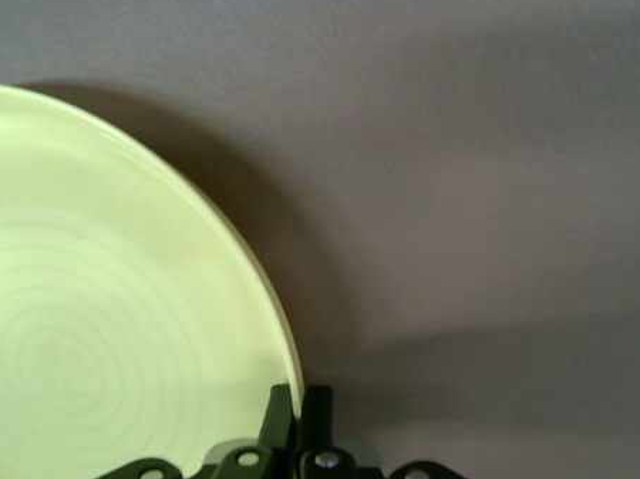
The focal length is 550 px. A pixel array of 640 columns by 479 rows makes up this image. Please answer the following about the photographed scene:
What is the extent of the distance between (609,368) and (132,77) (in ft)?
0.513

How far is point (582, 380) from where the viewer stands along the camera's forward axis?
0.513 feet

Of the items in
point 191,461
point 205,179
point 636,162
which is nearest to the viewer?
point 636,162

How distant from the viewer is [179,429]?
179 mm

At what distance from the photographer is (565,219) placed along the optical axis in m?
0.142

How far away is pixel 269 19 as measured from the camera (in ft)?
0.456

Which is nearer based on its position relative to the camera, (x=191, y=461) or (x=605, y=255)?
(x=605, y=255)

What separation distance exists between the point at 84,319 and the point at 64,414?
0.039 m

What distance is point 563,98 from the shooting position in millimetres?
133

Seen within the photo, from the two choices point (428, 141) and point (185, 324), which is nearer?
point (428, 141)

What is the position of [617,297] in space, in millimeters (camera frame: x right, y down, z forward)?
(81, 16, 147)

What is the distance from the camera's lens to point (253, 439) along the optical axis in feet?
0.434

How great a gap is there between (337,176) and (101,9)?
7.7 cm

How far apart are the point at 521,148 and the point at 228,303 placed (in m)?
0.091

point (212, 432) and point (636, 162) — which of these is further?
point (212, 432)

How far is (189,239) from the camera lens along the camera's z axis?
6.13 inches

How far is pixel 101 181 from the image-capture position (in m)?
0.156

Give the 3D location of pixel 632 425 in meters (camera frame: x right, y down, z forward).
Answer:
(0.092, 0.055, 0.159)

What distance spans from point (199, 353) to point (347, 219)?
0.061m

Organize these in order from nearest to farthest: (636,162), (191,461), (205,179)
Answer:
(636,162), (205,179), (191,461)

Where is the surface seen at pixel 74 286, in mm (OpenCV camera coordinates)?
(-75, 14, 171)

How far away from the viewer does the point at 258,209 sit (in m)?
0.157

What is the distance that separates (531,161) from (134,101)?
0.355 feet
